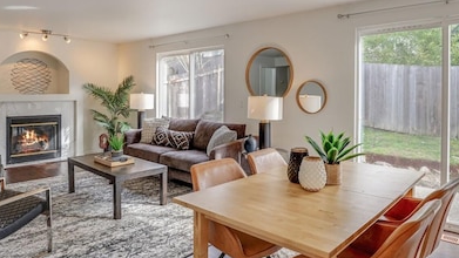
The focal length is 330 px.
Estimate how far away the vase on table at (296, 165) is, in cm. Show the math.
Opposite edges: (300, 147), (293, 183)
Physical span ≈ 24.3 cm
Apparent span = √((300 − 293)² + (183 − 147)²) = 37 px
Distance = focal length × physical span / apparent span = 330 × 24.3 / 37 = 216.7 cm
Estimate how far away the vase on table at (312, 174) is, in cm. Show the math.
Opposite edges: (312, 156), (312, 191)
Physical span ≈ 21.7 cm
Apparent span = 191 − 156 = 35 px
Distance = focal length × physical span / apparent span = 330 × 21.7 / 35 = 204.6 cm
